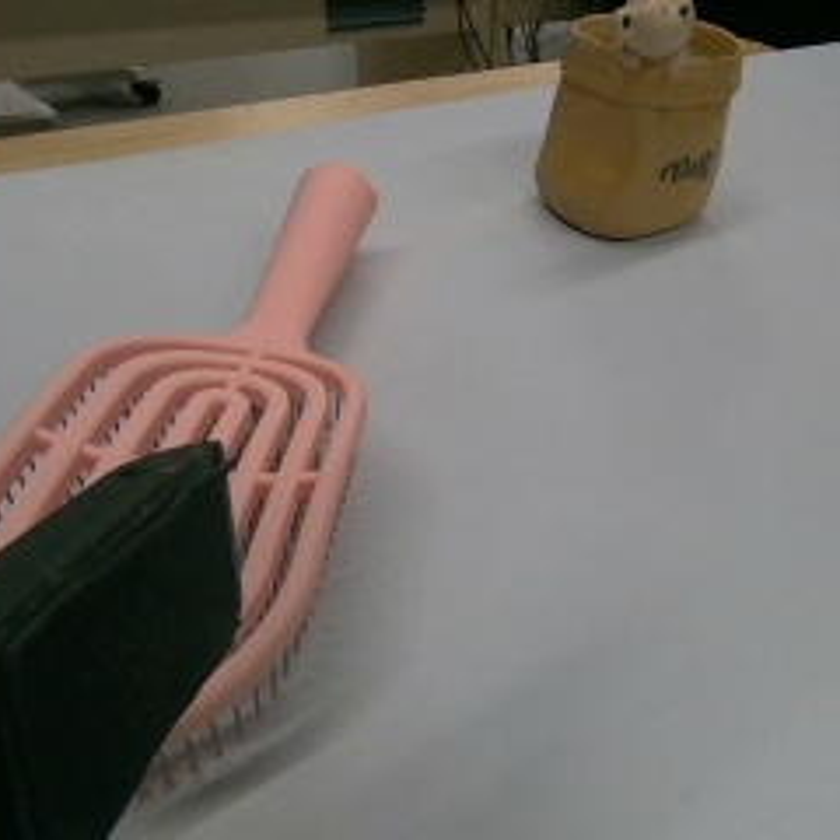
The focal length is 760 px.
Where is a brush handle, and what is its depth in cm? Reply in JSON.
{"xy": [330, 208], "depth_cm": 26.7}
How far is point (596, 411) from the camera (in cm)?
24.8
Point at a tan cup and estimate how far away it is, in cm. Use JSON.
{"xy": [635, 131], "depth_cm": 30.8}
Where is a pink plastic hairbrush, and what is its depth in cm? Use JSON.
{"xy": [155, 393], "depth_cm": 18.5}
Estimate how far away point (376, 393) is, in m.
0.24
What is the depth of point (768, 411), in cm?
25.7
